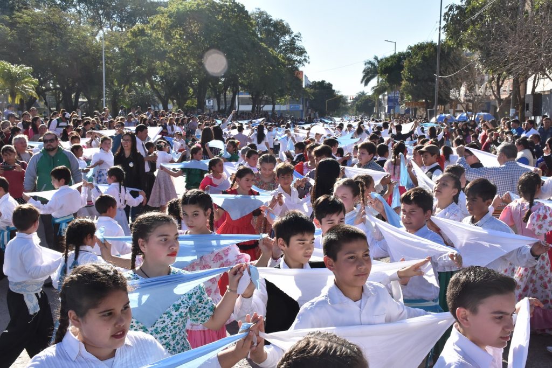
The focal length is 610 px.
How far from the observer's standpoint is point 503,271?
19.7 ft

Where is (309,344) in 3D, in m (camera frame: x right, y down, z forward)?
(0.11, 0.53, 2.01)

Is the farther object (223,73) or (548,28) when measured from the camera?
(223,73)

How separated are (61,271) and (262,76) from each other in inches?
2209

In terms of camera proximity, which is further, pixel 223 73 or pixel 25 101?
pixel 223 73

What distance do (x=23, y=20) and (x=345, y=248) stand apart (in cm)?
5706

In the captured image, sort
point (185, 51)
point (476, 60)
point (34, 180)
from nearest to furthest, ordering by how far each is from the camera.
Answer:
point (34, 180) → point (476, 60) → point (185, 51)

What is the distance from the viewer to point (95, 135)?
15656 millimetres

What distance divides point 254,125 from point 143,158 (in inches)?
812

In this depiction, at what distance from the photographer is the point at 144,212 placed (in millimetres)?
11773

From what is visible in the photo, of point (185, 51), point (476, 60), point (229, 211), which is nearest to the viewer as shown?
point (229, 211)

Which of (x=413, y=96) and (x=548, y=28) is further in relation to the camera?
(x=413, y=96)

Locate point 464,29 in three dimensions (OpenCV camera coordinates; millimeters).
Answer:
(11869, -9713, 38188)

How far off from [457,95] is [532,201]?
56.2m

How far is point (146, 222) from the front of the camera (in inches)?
152

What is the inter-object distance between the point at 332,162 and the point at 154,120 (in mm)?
18721

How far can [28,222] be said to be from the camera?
554cm

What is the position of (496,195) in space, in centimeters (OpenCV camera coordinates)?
(276, 14, 759)

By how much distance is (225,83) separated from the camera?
197 ft

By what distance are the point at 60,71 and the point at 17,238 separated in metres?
54.0

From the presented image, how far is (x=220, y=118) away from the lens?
151ft

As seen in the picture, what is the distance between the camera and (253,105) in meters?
72.6

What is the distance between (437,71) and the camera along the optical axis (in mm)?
44156
